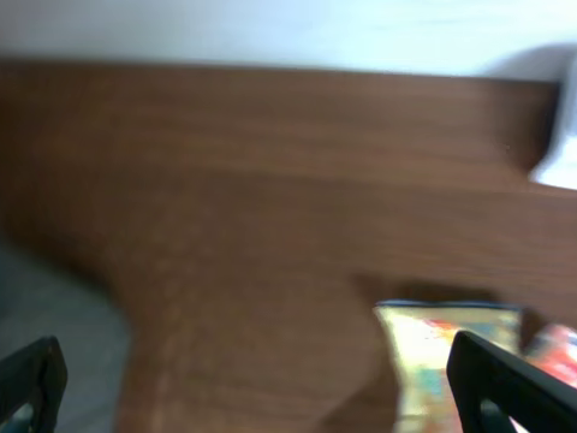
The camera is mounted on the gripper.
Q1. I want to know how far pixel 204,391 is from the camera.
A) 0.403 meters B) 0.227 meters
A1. A

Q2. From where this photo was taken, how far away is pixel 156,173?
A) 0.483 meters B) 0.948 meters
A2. A

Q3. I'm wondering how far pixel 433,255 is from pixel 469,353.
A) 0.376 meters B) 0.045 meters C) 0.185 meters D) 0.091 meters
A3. A

